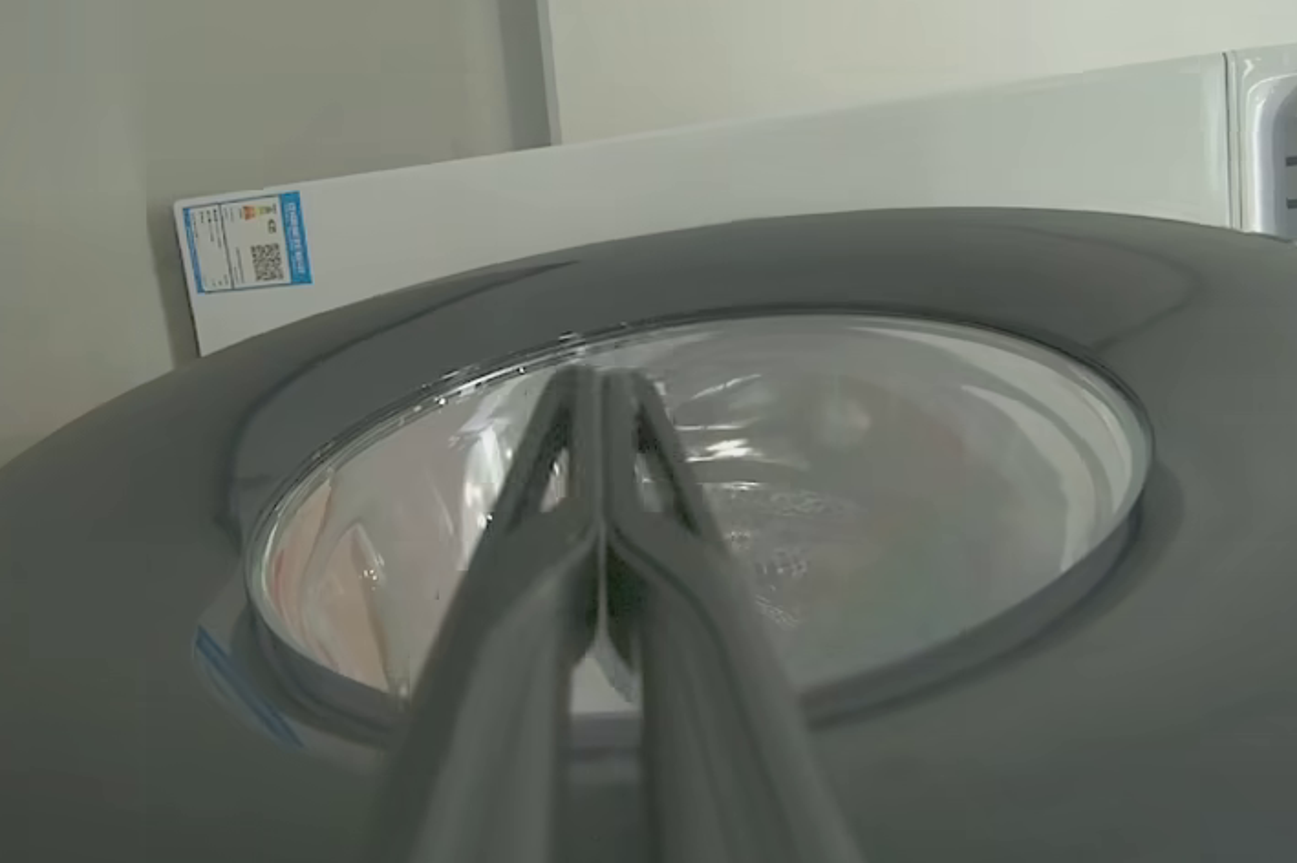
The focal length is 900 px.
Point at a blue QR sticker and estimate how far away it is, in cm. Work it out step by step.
Position in the image: (244, 242)
Edges: (240, 198), (250, 289)
Size in pixels = sqrt((250 - 240)^2 + (289 - 198)^2) = 92 px
Physical size ≈ 6.4 cm
Depth = focal length * physical size / size in pixels = 900 * 6.4 / 92 = 62.6 cm
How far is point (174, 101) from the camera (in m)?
0.678
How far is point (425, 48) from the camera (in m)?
1.019
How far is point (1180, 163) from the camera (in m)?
0.456
